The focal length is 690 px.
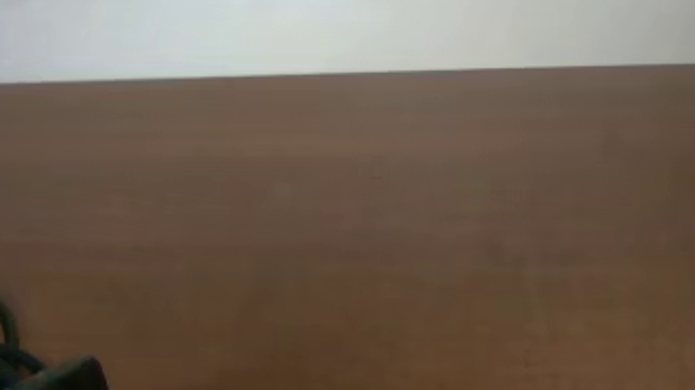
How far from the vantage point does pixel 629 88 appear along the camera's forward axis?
0.546 m

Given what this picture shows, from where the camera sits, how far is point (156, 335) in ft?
1.234

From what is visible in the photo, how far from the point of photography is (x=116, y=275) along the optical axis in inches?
16.72

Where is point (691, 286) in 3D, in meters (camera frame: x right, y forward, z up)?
(0.180, 0.344, -0.049)

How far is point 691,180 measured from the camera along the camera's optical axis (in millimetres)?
424

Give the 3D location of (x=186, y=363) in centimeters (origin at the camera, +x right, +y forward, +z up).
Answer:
(-7.6, 35.6, -8.1)

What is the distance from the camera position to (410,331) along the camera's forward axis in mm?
350

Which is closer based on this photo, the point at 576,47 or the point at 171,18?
the point at 576,47

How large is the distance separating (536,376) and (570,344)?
0.087 ft

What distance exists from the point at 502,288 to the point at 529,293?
0.049 ft

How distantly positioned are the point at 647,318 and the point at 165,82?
0.497 m

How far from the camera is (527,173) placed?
45.9 cm

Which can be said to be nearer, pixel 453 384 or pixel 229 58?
pixel 453 384

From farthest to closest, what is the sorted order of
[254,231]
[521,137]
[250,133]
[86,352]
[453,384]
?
1. [250,133]
2. [521,137]
3. [254,231]
4. [86,352]
5. [453,384]

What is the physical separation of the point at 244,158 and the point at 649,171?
29.0 centimetres

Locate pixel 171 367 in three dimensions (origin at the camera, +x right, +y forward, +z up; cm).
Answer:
(-8.3, 35.5, -8.3)

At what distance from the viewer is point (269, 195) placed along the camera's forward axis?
0.479 meters

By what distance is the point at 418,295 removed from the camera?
372 mm

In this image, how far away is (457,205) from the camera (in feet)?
1.437

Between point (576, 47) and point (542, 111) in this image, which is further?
point (576, 47)

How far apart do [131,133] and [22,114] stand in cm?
12.6

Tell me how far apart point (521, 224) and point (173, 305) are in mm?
202

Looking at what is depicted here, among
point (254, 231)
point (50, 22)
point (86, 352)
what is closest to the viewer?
point (86, 352)
